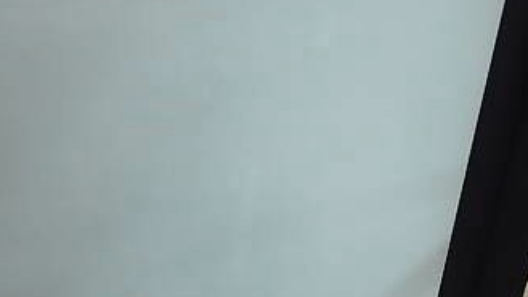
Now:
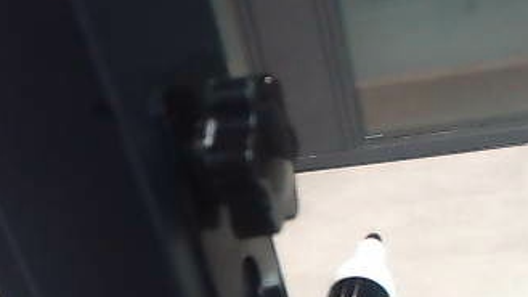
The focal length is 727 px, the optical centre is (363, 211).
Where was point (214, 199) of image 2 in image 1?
out of view
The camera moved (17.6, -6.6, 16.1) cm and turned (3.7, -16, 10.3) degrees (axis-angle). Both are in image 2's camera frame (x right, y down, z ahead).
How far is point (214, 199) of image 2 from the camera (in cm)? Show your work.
Same point in image 1: out of view, so can't triangulate
Estimated depth ≈ 9.4 cm
